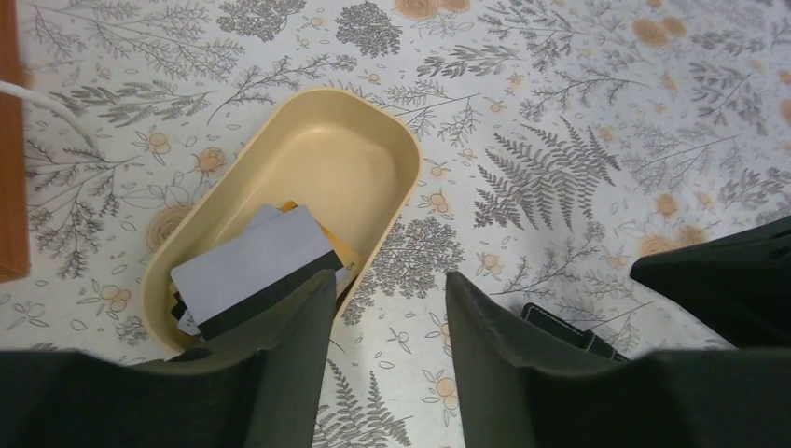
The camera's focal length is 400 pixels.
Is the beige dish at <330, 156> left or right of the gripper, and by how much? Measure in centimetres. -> Left by 4.7 cm.
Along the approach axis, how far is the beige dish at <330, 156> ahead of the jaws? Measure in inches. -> Around 5.7 in.
